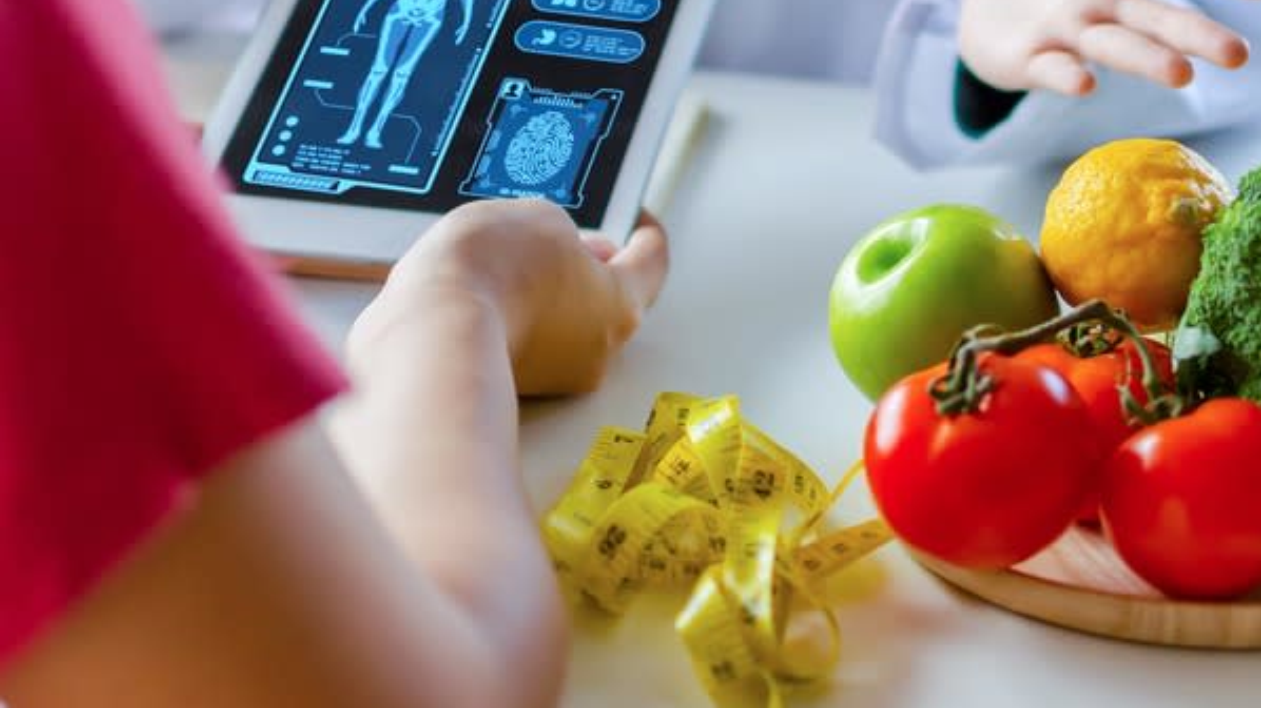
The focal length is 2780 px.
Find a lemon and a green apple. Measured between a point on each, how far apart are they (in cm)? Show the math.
Lemon: at (1131, 226), depth ≈ 97.3 cm
Green apple: at (930, 291), depth ≈ 98.0 cm
Difference across the image ≈ 7.4 cm
Depth difference = 98.0 - 97.3 = 0.7 cm
Distance = √(difference across the image² + depth difference²) = √(7.4² + 0.7²) = 7.4 cm
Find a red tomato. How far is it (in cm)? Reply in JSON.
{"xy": [979, 464], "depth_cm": 86.3}
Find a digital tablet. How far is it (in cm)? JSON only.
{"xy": [479, 30], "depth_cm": 115.2}
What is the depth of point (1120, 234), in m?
0.97
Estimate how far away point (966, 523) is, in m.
0.86
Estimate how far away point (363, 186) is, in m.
1.11
